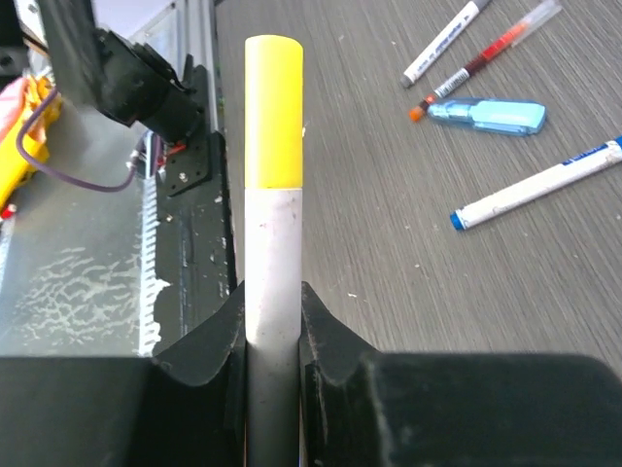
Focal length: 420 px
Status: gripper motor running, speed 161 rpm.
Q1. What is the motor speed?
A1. 161 rpm

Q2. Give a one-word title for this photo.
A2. Markers

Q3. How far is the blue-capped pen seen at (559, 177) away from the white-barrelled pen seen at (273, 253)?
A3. approx 28.0 centimetres

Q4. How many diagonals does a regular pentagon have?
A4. A regular pentagon has five diagonals.

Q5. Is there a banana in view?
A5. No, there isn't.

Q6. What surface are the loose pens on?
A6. A grey wood-grain tabletop

